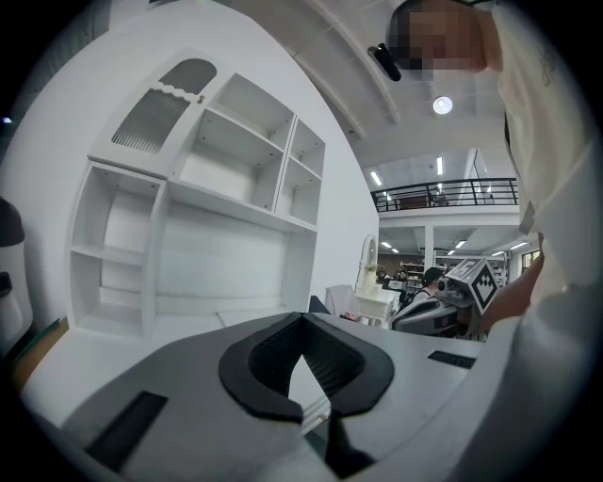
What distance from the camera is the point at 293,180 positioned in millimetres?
857

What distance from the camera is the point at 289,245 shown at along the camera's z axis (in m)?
0.93

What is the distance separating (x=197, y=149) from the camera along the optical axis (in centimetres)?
53.8

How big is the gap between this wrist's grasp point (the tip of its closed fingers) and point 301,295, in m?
0.72

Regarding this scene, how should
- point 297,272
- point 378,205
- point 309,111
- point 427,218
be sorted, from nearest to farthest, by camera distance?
point 297,272
point 309,111
point 427,218
point 378,205

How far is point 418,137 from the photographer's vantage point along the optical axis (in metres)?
3.34

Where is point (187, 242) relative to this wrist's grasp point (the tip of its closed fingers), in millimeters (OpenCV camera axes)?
(-533, -45, 441)

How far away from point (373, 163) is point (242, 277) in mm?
5433

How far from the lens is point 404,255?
220.39 inches

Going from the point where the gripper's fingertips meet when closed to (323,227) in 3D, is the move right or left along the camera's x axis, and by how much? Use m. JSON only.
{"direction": "right", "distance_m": 0.179}

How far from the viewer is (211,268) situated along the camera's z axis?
62.5 cm

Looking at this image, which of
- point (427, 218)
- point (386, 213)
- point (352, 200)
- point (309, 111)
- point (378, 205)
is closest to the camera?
point (309, 111)

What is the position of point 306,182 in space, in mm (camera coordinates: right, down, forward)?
(30, -373, 862)

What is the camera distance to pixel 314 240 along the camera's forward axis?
0.79 metres

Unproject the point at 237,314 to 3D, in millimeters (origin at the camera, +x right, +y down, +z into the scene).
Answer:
(-324, 377, 636)

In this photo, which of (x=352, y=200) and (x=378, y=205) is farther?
(x=378, y=205)

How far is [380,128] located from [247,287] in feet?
19.97

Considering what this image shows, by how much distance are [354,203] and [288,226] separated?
48.57 inches

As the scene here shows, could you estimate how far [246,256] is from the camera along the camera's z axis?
29.74 inches

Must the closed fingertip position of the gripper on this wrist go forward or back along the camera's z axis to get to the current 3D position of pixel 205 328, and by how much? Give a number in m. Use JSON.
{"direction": "forward", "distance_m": 0.352}

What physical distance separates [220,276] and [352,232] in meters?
1.43

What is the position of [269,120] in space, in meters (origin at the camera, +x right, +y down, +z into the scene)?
(-0.200, -0.754, 0.723)

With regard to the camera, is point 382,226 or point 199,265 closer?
point 199,265

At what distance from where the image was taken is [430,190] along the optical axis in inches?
127.97

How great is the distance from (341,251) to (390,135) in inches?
205.11

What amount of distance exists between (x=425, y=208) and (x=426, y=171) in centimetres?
226.0

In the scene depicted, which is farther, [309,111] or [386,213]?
[386,213]
